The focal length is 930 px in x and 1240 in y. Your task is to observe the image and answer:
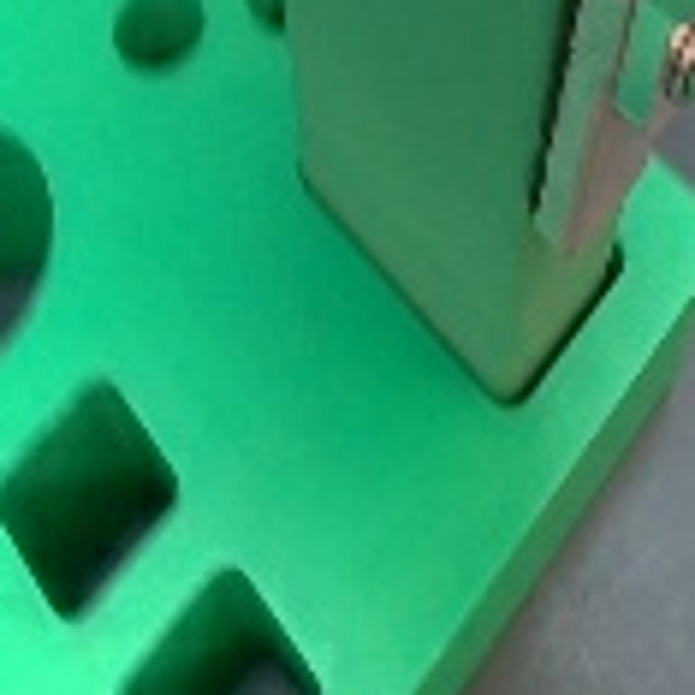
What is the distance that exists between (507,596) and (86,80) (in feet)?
0.41

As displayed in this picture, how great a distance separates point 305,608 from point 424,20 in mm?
80

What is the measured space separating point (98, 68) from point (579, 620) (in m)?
0.14

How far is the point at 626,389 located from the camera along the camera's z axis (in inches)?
6.97

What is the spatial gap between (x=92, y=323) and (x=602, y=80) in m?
0.12

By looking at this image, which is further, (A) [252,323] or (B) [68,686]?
(A) [252,323]

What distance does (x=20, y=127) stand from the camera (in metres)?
0.21

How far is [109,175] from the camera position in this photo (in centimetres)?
20.1

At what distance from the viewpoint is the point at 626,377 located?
0.18m

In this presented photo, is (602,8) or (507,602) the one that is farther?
(507,602)

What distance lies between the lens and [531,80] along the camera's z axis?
0.383 feet

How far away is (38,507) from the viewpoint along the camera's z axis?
0.626 ft

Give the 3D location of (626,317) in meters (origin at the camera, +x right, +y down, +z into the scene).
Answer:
(0.055, -0.005, 0.181)

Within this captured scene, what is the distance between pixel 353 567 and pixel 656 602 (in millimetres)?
82

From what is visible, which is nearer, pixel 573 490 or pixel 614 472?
pixel 573 490

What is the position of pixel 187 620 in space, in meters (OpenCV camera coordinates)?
(-0.028, 0.036, 0.171)

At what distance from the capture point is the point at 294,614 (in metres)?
0.17

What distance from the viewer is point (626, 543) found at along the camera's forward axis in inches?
8.54

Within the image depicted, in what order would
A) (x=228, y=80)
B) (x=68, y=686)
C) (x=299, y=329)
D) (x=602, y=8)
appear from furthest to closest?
(x=228, y=80), (x=299, y=329), (x=68, y=686), (x=602, y=8)

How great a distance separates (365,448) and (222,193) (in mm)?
54

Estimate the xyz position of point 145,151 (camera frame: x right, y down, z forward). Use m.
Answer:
(-0.044, -0.032, 0.202)

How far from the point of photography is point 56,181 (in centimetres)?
20.1

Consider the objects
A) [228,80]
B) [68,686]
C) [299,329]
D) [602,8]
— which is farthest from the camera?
[228,80]
